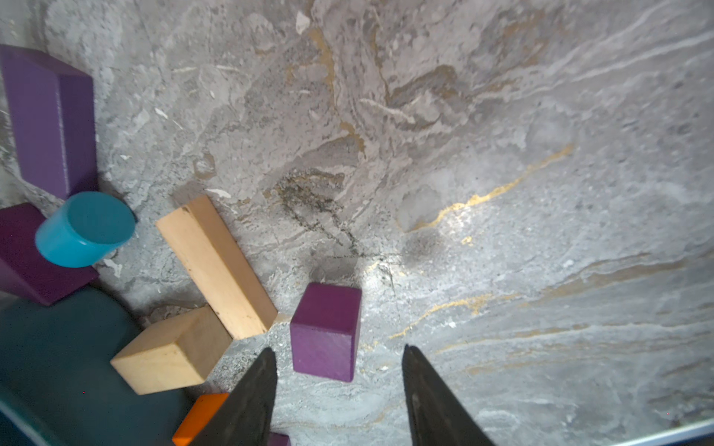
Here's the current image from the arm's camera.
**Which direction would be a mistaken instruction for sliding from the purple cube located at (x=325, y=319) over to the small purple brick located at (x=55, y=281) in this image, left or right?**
right

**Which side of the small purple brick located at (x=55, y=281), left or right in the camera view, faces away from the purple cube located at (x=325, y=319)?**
left

